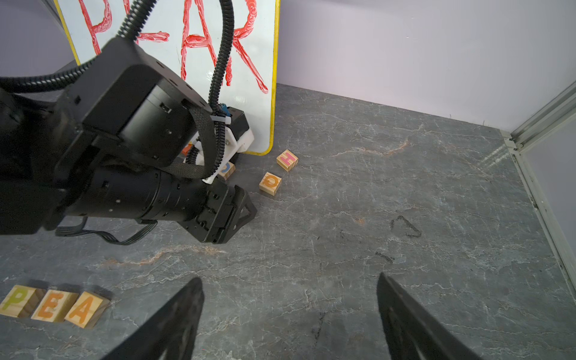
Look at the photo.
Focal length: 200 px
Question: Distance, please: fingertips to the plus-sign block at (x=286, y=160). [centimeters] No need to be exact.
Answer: 30

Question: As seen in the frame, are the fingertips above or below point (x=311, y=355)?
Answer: above

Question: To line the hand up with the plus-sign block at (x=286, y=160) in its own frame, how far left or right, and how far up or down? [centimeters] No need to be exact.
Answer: 1 left, 6 down

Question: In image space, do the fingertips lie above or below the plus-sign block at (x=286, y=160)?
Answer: below

